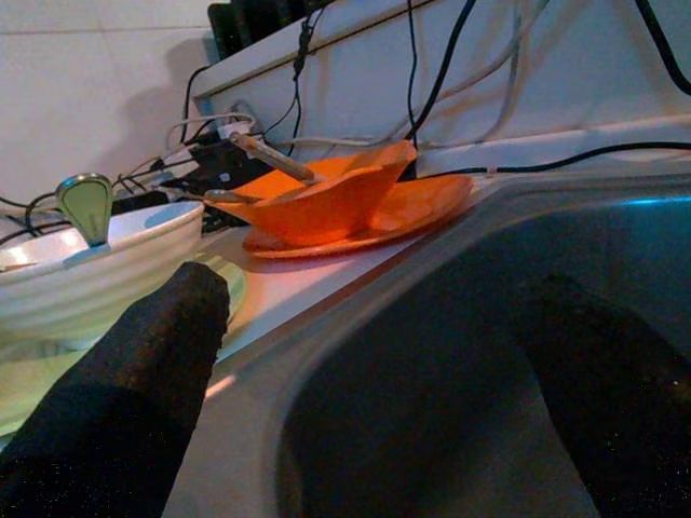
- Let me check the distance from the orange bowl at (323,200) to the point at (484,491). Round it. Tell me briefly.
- Estimated: 24 cm.
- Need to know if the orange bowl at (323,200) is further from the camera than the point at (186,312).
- yes
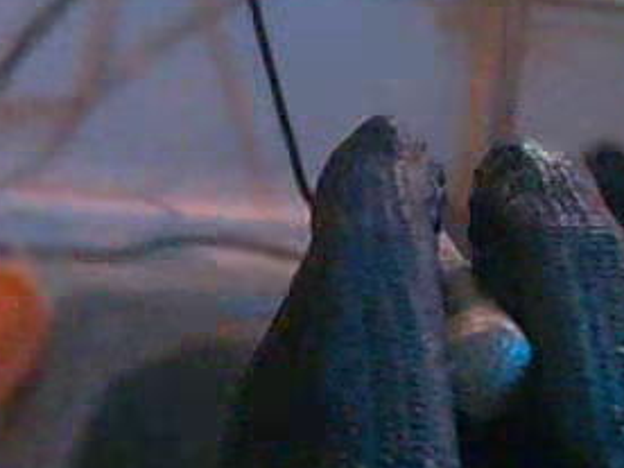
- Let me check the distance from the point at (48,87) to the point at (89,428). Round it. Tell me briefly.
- Estimated: 23 cm.
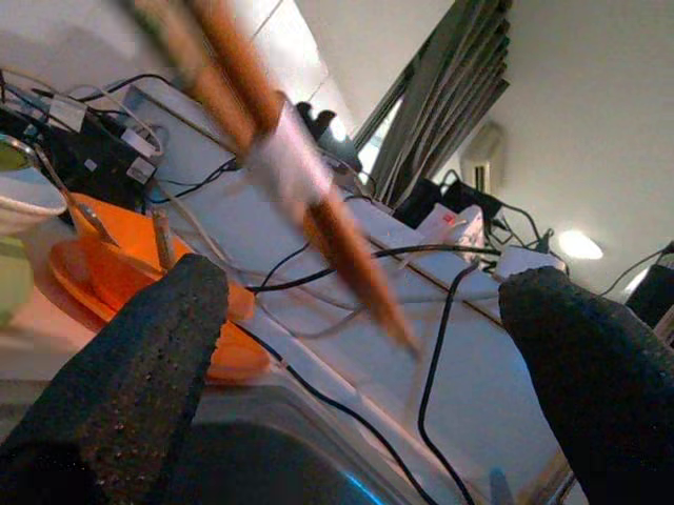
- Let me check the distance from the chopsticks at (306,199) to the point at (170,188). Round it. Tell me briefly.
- Estimated: 65 cm.
